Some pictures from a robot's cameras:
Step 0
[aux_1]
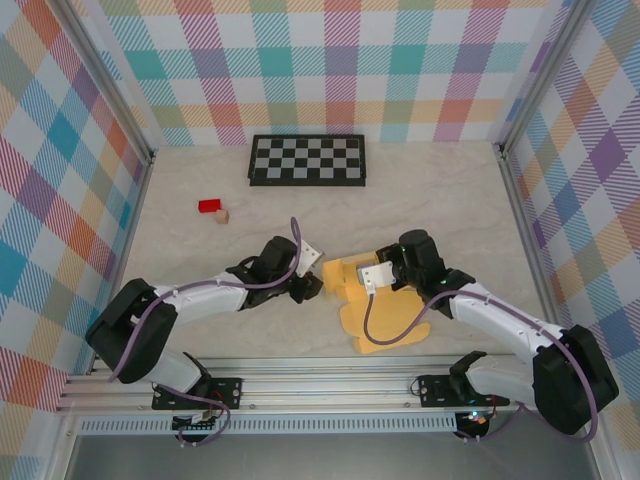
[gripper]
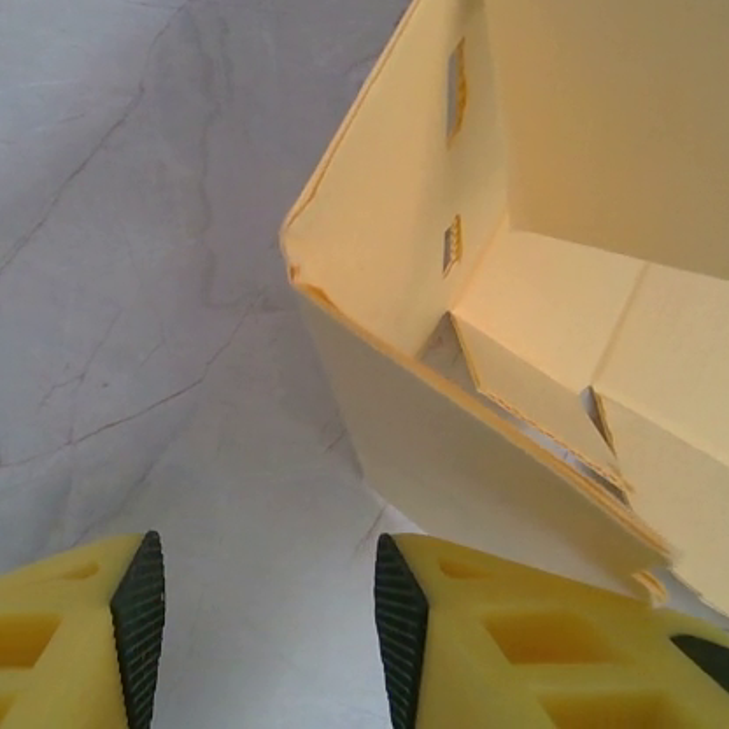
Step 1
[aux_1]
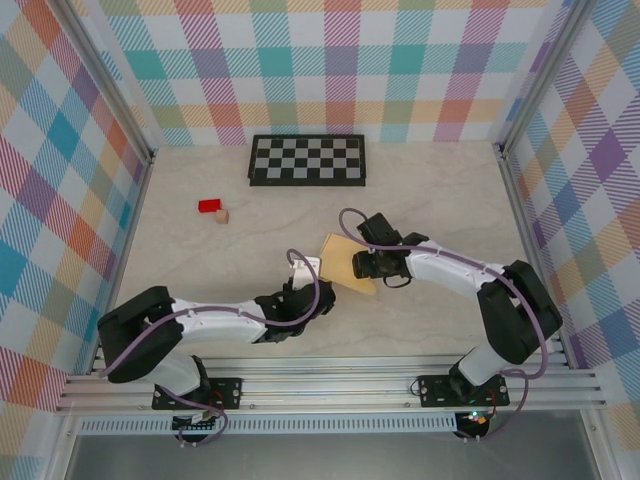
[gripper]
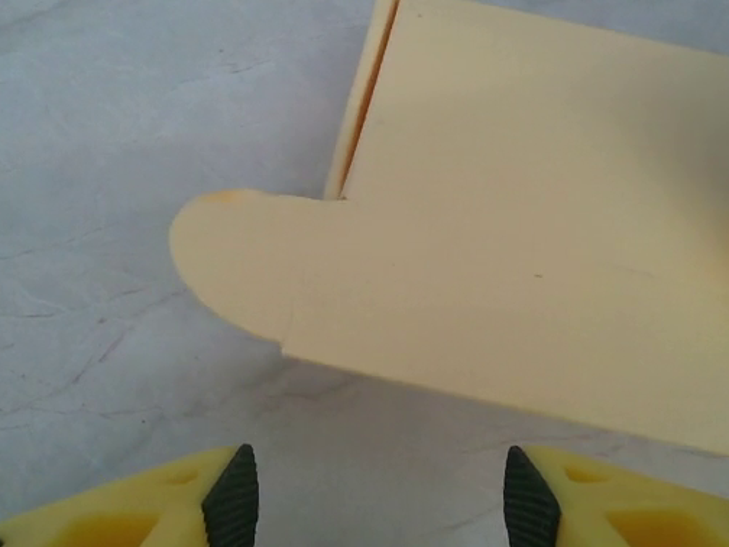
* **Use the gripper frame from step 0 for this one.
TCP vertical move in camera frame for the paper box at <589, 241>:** up
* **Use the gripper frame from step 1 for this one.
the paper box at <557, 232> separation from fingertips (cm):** 8
